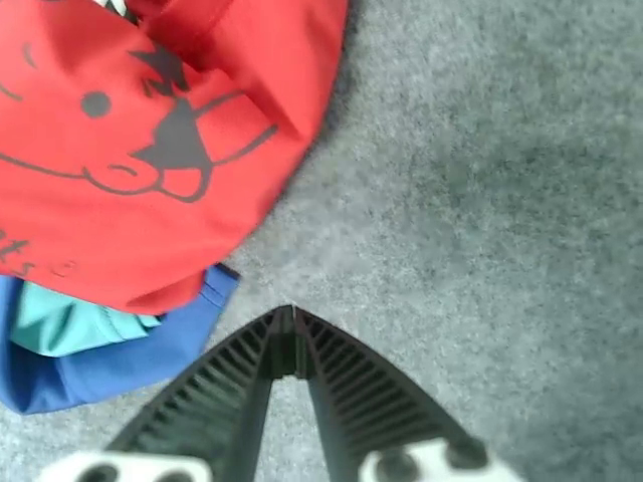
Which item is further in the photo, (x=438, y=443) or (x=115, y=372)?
(x=115, y=372)

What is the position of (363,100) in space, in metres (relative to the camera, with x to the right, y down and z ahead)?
(0.020, -0.066, 0.213)

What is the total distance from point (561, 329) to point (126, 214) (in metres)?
0.189

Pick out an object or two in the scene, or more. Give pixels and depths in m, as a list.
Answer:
- blue shirt (101, 373): 0.227 m
- teal shirt (65, 325): 0.221 m
- red shirt (152, 151): 0.160 m

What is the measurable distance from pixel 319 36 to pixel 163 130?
0.072 meters

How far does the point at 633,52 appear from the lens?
0.190 metres

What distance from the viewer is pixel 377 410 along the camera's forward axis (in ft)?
0.284

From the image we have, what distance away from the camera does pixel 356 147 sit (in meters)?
0.214

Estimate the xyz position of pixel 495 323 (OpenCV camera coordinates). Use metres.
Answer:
(0.079, 0.036, 0.203)

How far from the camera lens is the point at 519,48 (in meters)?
0.199

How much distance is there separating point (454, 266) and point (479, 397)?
5.9 centimetres

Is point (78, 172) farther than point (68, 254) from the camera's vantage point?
No

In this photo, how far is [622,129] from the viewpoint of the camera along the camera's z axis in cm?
19.2

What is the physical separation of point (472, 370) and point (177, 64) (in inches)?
6.99

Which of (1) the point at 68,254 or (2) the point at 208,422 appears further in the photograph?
(1) the point at 68,254

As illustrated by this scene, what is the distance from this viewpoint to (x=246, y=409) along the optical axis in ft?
0.290

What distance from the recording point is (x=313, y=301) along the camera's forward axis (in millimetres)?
220

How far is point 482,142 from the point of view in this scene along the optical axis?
0.203 meters
